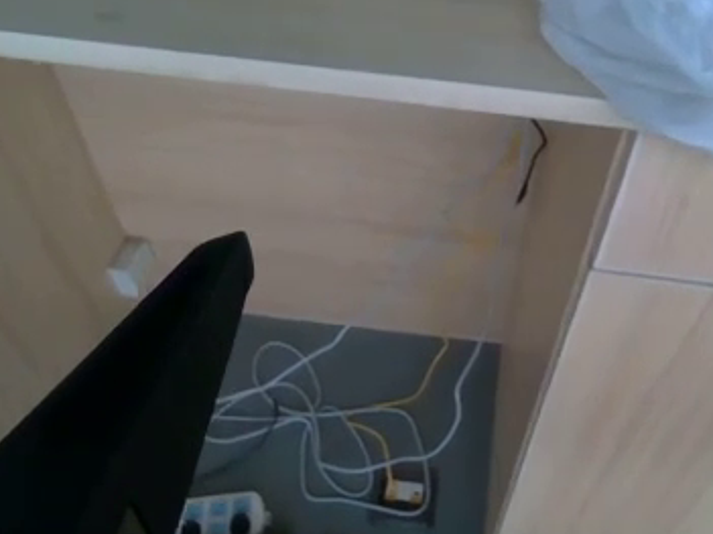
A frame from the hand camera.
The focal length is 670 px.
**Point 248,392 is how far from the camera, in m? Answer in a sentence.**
From the viewpoint of this photo, point 248,392 is 1.322 metres away.

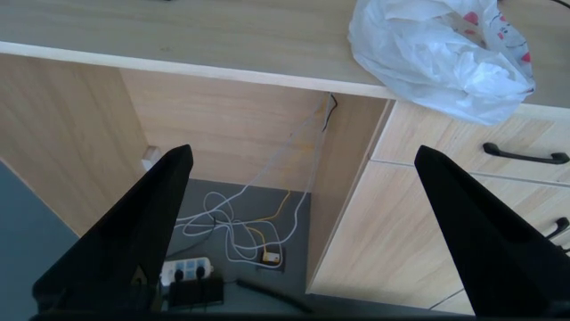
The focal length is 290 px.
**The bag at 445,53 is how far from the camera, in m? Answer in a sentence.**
From the viewpoint of this photo, the bag at 445,53 is 0.325 metres away.

